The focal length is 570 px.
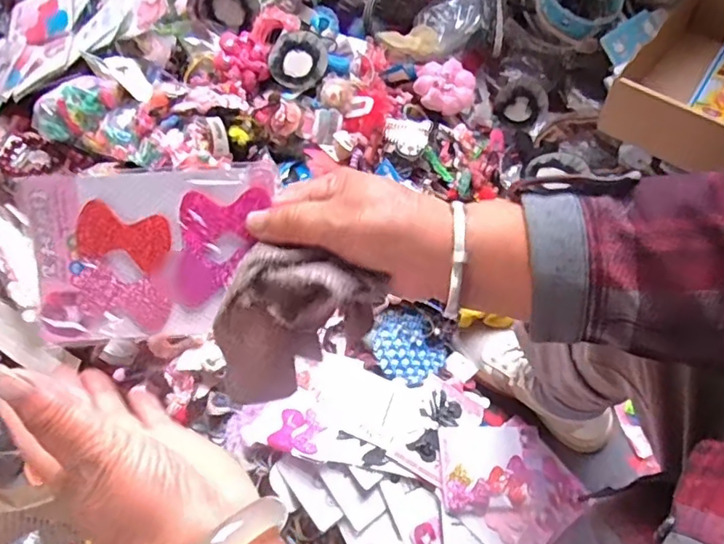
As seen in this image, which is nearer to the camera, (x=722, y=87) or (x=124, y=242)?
(x=124, y=242)

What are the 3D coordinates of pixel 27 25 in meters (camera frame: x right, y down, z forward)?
(-0.590, -0.435, 1.001)

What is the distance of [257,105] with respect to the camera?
915 mm

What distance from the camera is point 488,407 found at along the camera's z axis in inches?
30.51

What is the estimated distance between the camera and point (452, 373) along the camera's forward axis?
0.783 m

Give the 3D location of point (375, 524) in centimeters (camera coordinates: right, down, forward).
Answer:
(1.6, 30.6, 68.8)

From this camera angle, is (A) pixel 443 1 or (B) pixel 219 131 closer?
(B) pixel 219 131

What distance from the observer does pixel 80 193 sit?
0.322 m

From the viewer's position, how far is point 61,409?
0.239 m

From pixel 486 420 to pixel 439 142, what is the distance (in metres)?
0.448

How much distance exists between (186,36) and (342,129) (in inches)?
11.55

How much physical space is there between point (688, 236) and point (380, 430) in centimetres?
49.9

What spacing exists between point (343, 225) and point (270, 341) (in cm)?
8.4

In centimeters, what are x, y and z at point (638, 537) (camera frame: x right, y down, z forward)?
(17.0, 16.3, 34.9)

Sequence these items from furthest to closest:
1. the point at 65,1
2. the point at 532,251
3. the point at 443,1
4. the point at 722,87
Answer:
the point at 443,1
the point at 65,1
the point at 722,87
the point at 532,251

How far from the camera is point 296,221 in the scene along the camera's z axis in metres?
0.310

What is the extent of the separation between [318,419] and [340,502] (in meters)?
0.103

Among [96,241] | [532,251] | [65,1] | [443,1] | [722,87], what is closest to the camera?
[532,251]

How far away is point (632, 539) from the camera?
1.148 ft

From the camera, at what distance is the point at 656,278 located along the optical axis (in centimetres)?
28.9

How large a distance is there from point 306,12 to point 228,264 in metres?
0.787

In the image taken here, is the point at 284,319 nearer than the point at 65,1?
Yes

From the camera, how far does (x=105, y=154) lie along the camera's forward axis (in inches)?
32.89
